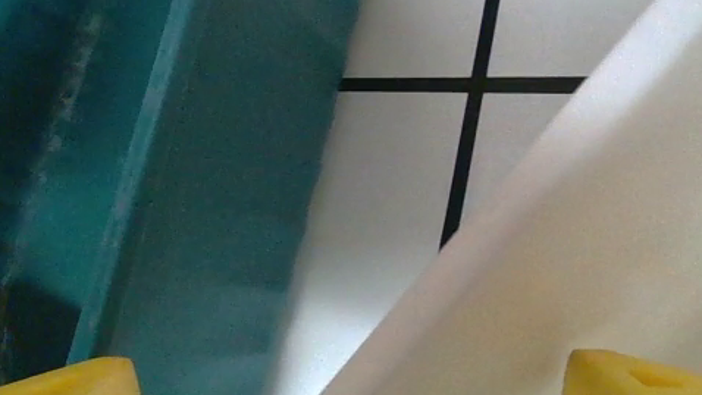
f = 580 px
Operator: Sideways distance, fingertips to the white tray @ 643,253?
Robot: 5.4 centimeters right
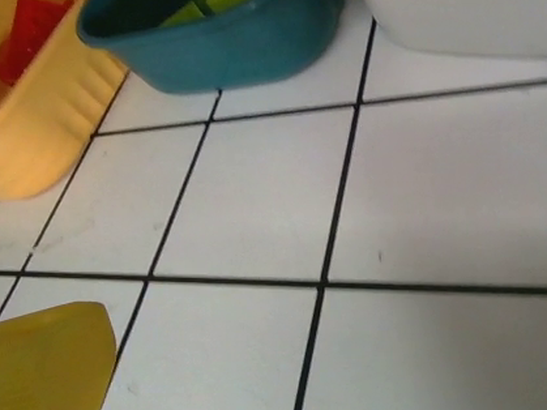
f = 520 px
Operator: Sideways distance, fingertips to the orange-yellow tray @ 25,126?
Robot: 19.2 centimeters left
